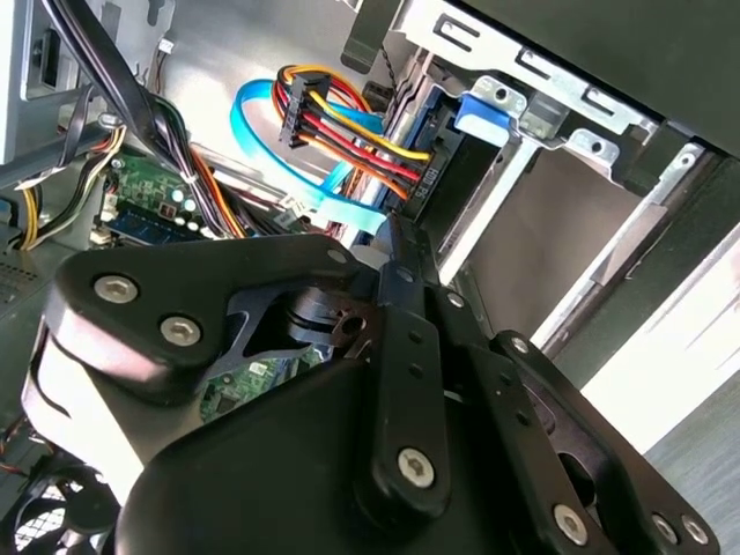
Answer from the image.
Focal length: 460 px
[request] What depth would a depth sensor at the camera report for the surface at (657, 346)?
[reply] About 15 inches
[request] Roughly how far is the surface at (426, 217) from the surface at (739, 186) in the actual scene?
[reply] About 4 inches
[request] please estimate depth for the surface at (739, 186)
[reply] About 5 inches
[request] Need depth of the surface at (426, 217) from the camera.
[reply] About 7 inches
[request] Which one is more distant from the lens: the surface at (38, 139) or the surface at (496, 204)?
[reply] The surface at (38, 139)
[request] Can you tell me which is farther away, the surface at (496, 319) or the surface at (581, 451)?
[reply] The surface at (496, 319)
